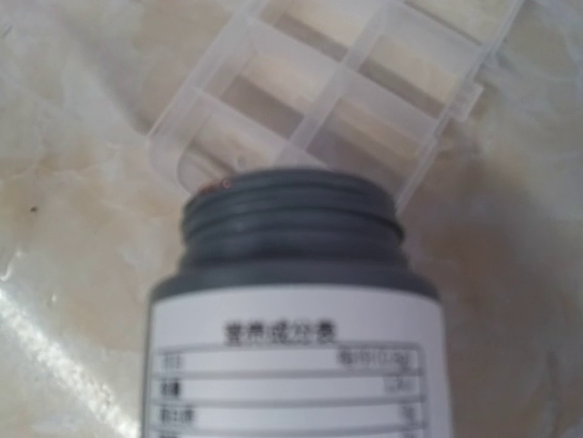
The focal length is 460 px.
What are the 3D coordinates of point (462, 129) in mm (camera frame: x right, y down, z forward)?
(52, -27, 132)

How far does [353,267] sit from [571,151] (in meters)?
0.106

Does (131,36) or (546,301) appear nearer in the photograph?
(546,301)

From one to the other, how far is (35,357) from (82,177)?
2.36 inches

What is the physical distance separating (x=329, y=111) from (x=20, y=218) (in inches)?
4.19

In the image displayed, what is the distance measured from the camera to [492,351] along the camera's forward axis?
123 mm

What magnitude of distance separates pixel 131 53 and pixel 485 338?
142 millimetres

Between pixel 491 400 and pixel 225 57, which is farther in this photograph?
pixel 225 57

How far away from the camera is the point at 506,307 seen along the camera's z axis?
124 millimetres

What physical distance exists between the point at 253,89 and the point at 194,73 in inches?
0.80

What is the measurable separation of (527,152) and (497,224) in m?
0.024

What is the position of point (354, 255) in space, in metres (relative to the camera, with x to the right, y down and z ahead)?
(0.010, 0.005, 0.067)

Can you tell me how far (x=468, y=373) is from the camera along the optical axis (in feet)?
0.403

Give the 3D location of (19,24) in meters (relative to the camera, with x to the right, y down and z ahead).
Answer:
(-0.101, -0.073, 0.153)

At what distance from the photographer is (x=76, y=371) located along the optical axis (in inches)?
5.26

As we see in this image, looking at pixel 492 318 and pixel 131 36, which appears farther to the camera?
pixel 131 36

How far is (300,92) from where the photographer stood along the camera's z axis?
138 millimetres

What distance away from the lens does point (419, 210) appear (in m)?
0.130

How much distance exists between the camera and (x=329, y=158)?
0.441 feet

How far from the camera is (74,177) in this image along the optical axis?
5.58 inches

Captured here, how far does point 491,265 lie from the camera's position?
0.414 ft
